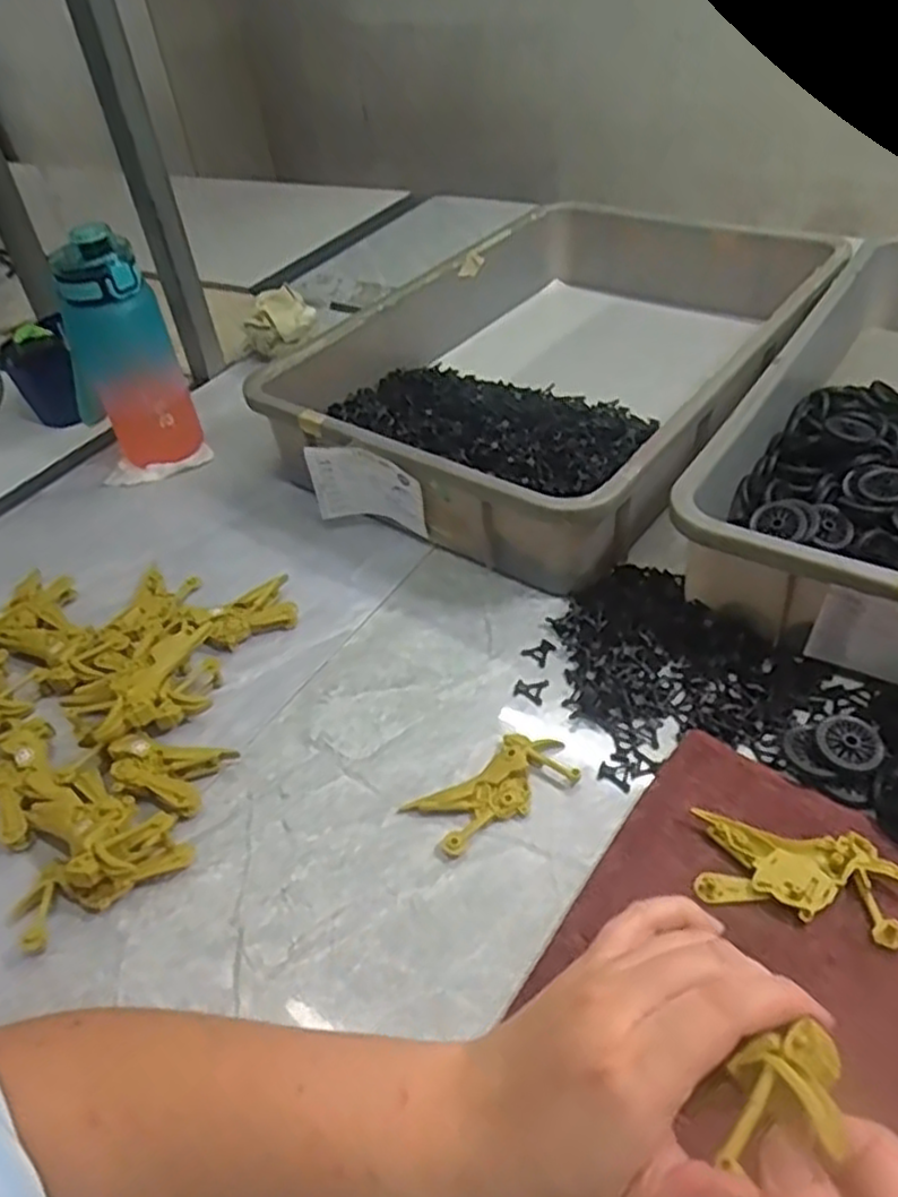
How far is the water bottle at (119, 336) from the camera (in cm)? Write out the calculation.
Edge pixels: (75, 228), (164, 475)
True size ~ 24.3 cm
Size in pixels = sqrt((164 - 75)**2 + (475 - 228)**2) = 263 px
Focal length ~ 810 px
Distance from the camera = focal length * true size / size in pixels = 810 * 24.3 / 263 = 74.8 cm
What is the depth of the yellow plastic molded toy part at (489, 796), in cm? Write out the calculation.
Edge pixels: (441, 854), (576, 767)
True size ~ 9.7 cm
Size in pixels = sqrt((576 - 441)**2 + (854 - 767)**2) = 161 px
Distance from the camera = focal length * true size / size in pixels = 810 * 9.7 / 161 = 48.8 cm
